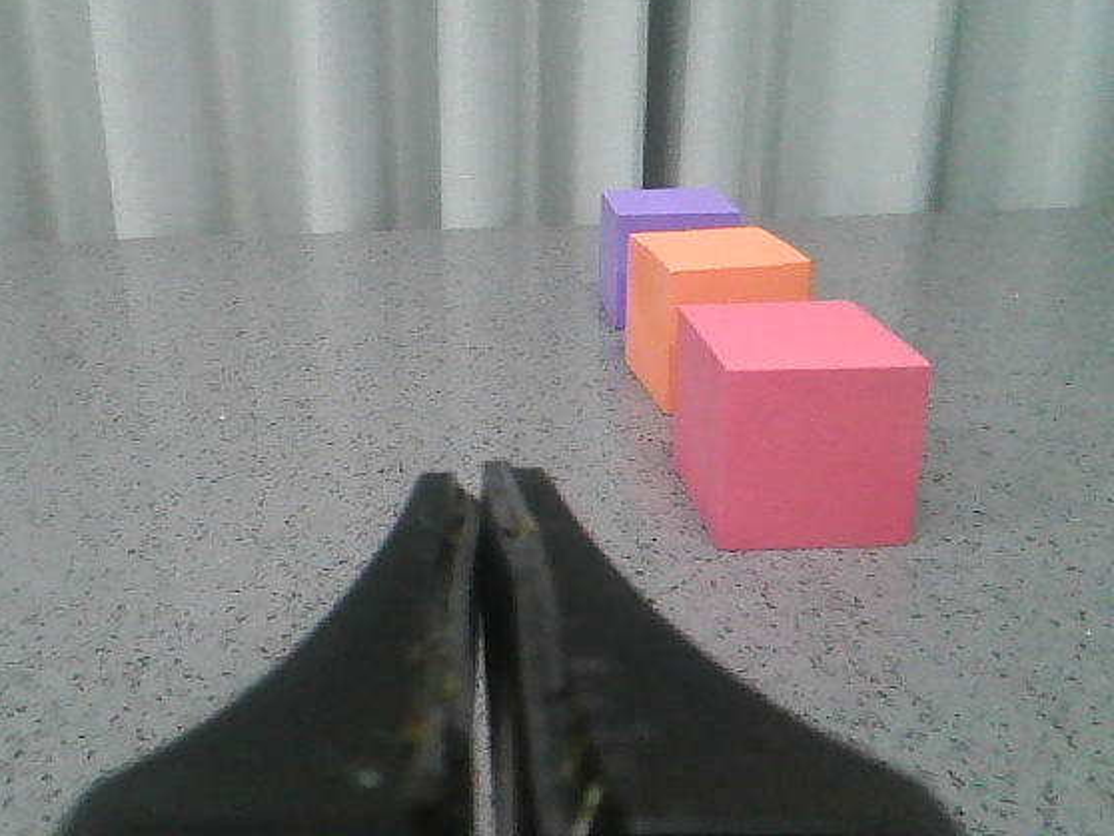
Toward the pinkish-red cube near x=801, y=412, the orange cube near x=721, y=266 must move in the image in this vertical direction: down.
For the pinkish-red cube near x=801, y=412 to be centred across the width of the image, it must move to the left.
